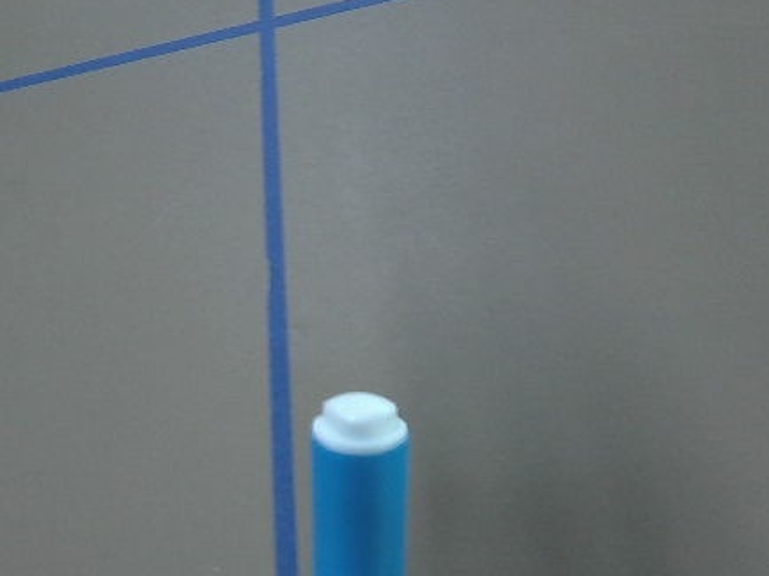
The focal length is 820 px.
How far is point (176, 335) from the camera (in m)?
0.424
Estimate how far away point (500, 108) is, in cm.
45.1
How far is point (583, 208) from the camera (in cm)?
40.8
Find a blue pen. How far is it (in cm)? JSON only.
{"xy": [360, 438], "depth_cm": 15.7}
